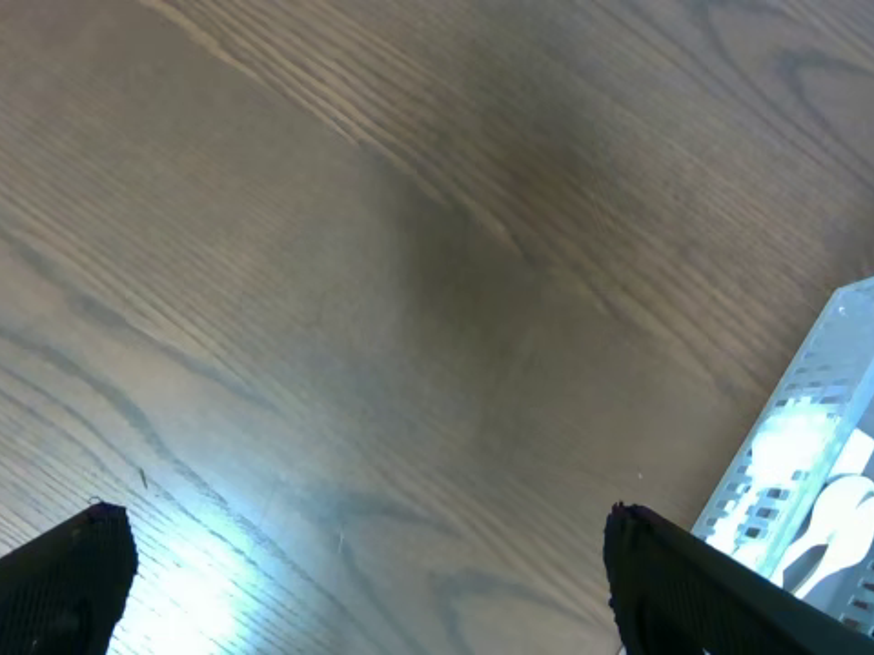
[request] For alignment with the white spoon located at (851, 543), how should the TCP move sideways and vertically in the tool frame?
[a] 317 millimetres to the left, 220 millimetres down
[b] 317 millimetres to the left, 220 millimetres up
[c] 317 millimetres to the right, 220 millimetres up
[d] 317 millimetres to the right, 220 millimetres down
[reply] d
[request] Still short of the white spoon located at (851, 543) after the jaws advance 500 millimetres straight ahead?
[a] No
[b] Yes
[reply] a
